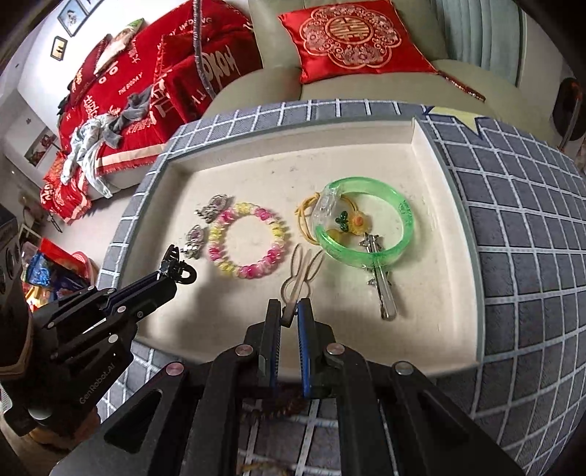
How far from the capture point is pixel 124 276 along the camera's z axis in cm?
18.2

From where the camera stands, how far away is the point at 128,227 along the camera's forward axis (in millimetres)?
262

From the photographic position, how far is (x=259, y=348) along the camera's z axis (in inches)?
3.14

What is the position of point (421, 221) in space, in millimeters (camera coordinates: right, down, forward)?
(105, -22, 153)

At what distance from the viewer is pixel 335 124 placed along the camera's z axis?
0.19 m

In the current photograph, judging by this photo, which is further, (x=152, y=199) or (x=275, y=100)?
(x=275, y=100)

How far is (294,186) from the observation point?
199 mm

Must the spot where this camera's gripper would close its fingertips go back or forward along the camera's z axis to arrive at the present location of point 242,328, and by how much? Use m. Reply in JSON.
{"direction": "forward", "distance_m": 0.027}

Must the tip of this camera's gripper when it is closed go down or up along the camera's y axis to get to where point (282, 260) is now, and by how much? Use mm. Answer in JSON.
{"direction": "up", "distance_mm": 29}

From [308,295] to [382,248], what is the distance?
0.06 metres

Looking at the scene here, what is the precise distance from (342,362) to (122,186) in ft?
5.17

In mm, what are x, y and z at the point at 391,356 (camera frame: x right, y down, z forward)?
(67, 68, 122)

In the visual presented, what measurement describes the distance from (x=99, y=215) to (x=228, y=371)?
2168mm

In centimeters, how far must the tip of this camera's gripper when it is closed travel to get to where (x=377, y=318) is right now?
5.9

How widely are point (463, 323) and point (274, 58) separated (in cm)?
97.8

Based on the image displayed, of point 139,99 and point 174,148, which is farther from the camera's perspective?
point 139,99

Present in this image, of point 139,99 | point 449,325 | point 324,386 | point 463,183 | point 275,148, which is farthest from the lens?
point 139,99

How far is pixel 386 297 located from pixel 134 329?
0.534ft

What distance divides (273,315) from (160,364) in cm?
14.7

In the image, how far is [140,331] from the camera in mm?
182

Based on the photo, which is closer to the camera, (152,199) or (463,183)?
(463,183)

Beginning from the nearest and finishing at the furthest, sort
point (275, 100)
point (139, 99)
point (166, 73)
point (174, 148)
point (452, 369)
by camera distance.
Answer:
point (452, 369), point (174, 148), point (275, 100), point (166, 73), point (139, 99)

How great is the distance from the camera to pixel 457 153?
171 millimetres

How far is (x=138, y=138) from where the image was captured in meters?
0.77

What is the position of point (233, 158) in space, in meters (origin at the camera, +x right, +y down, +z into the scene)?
(-0.061, -0.104, 0.236)

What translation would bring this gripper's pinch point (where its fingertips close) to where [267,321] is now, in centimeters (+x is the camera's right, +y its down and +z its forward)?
(-1.0, -0.5, -3.4)

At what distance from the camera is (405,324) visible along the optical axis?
12.8 cm
